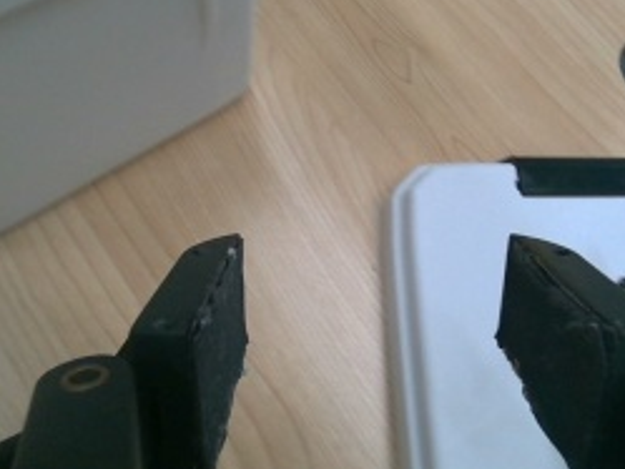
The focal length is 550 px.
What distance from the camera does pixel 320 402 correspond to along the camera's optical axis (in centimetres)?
22.8

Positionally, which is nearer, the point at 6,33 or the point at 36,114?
the point at 6,33

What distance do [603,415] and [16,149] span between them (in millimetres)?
198

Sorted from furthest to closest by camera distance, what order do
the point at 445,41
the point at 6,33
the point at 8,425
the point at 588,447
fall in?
the point at 445,41, the point at 8,425, the point at 6,33, the point at 588,447

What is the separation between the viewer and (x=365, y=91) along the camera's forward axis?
11.13 inches

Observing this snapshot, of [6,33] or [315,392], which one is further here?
[315,392]

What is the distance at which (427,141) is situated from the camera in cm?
27.7

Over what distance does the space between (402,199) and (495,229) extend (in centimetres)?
4.2

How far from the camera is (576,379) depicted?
0.248ft

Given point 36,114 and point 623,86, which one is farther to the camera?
point 623,86

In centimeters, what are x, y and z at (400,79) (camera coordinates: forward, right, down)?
(28.8, 4.7, -8.2)

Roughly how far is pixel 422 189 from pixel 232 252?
154 mm

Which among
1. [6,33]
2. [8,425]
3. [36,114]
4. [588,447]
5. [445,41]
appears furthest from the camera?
[445,41]

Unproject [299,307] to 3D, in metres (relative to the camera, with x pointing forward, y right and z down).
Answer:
(0.241, -0.005, 0.032)

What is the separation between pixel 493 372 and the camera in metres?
0.212

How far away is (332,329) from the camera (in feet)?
0.784

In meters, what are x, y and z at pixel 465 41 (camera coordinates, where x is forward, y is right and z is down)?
(0.301, 0.085, -0.107)

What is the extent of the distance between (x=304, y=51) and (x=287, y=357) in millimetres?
158

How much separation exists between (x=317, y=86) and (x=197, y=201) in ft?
0.285

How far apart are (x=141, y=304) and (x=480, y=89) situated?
0.204 metres

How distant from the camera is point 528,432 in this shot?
8.05 inches

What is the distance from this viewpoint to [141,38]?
189 mm

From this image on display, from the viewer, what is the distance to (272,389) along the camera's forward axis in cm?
22.8
